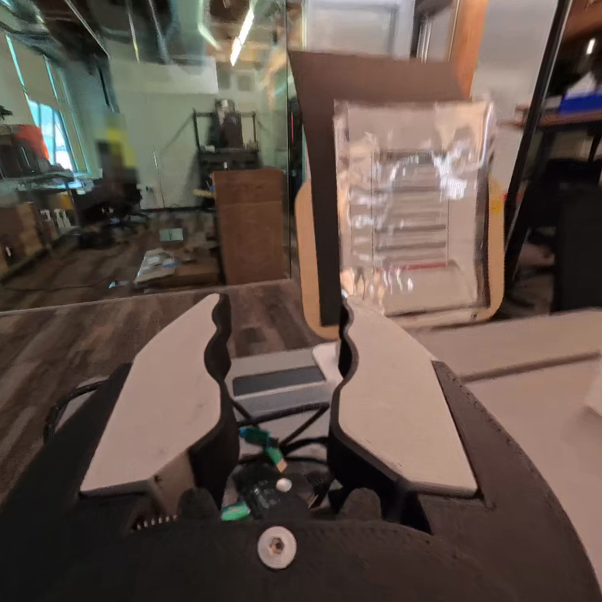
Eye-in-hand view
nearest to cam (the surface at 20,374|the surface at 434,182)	the surface at 434,182
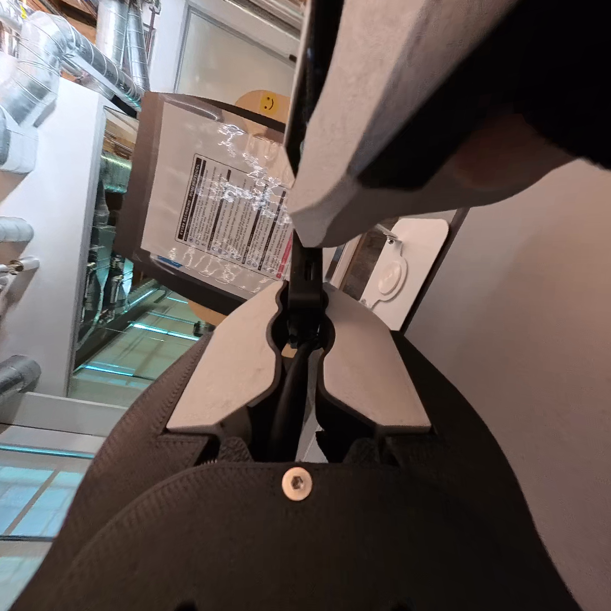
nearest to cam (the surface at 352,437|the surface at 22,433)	the surface at 352,437
